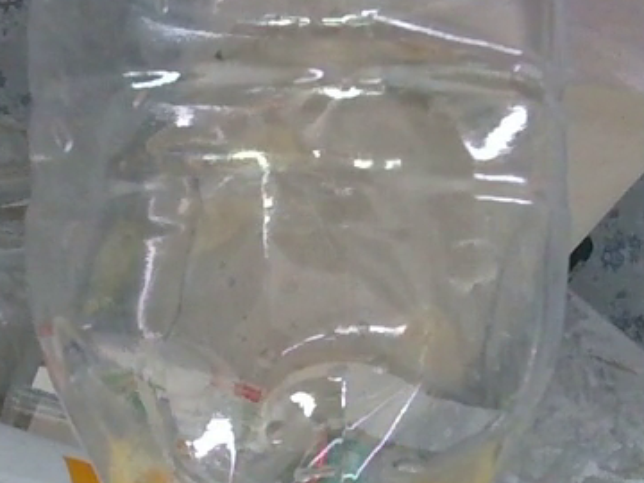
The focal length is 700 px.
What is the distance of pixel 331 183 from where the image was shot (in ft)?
0.239

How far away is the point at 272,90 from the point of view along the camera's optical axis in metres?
0.078

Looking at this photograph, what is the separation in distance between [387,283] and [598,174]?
225 mm

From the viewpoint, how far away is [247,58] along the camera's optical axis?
0.080m

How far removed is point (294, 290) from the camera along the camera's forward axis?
6.8 cm

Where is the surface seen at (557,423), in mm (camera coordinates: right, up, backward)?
(177, -137, -534)

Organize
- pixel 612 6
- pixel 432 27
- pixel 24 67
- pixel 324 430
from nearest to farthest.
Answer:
pixel 324 430 → pixel 432 27 → pixel 612 6 → pixel 24 67

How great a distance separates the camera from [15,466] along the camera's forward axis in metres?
0.253

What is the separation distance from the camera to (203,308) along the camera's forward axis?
2.69 inches

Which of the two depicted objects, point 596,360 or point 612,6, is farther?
point 596,360

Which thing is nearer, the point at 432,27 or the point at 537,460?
the point at 432,27

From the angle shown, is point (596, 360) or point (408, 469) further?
point (596, 360)

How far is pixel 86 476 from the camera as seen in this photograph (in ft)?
0.860

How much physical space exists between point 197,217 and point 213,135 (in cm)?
1.0

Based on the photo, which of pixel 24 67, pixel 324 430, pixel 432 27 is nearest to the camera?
pixel 324 430

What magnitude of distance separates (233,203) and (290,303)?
0.012 metres

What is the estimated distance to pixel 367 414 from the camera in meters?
0.065

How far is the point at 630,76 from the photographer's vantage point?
23.9 centimetres

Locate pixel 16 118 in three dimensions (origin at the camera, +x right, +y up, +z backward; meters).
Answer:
(-0.246, 0.099, -0.556)

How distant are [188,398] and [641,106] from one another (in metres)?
0.233

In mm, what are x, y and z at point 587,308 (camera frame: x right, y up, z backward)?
(263, -67, -709)

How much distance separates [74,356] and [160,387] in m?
0.012

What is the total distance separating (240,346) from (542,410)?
0.518 meters
